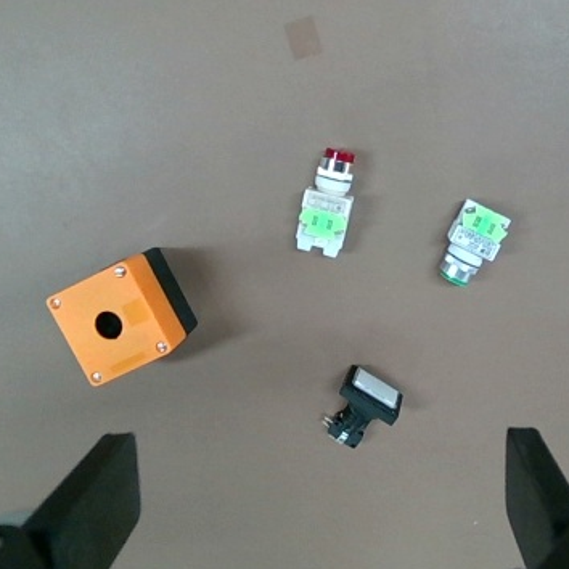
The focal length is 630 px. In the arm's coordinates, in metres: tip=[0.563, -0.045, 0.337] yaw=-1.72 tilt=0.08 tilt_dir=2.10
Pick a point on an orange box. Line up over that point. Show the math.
Orange box: pixel (126, 315)
Spot straight below the gripper: (380, 226)
Gap right in the image ≈ -0.187 m
Gap up in the image ≈ -0.054 m
Image right, in the arm's axes = (cos(yaw), sin(yaw)) = (cos(-1.72), sin(-1.72)) = (-0.149, -0.989)
Image up, in the arm's axes = (-sin(yaw), cos(yaw)) = (0.989, -0.149)
Move = gap right · image right + gap up · image up = -0.187 · (-0.149, -0.989) + (-0.054) · (0.989, -0.149) = (-0.026, 0.193) m
Goal = tip + move = (0.563, -0.045) + (-0.026, 0.193) = (0.537, 0.148) m
Length of the move = √((-0.026)² + 0.193²) = 0.195 m
Lined up before moving (within 0.02 m)? 0.195 ≥ 0.02, so no
